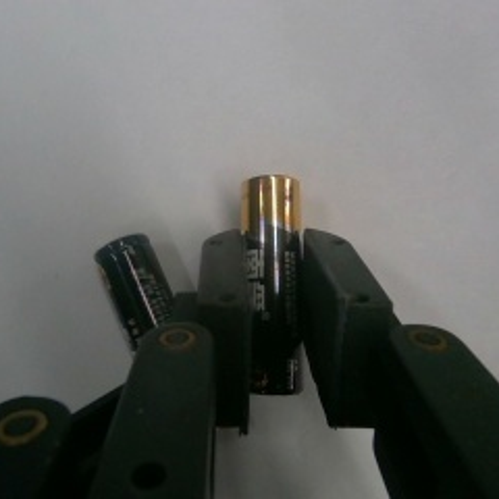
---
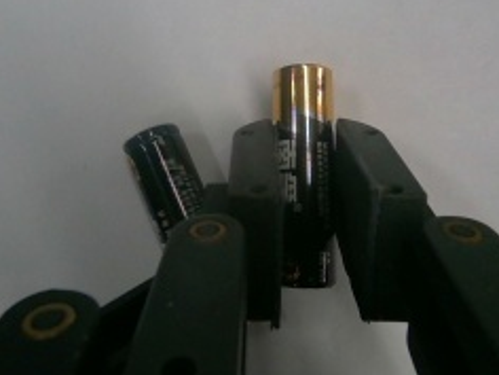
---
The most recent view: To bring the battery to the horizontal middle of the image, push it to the right.
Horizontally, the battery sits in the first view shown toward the left.
